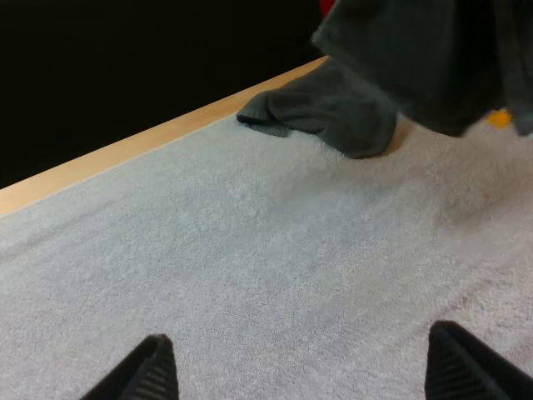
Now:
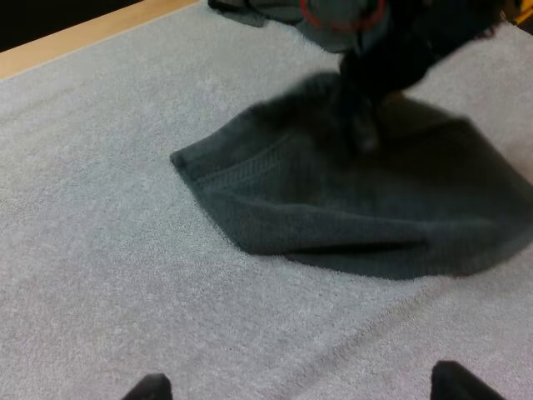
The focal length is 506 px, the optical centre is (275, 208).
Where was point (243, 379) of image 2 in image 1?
out of view
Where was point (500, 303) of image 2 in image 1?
out of view
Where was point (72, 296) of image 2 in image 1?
out of view
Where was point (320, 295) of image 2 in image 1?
out of view
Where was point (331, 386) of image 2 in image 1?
out of view
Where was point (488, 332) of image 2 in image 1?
out of view
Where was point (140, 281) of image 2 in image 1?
out of view
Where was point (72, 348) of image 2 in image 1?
out of view
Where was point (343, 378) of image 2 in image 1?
out of view
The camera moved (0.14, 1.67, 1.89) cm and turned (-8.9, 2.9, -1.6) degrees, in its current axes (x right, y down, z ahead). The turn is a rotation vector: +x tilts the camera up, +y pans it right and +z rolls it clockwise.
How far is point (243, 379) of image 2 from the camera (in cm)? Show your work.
Same point in image 1: out of view, so can't triangulate
Estimated depth ≈ 26.6 cm
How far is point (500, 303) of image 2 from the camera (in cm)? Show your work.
Same point in image 1: out of view, so can't triangulate
Estimated depth ≈ 29.8 cm
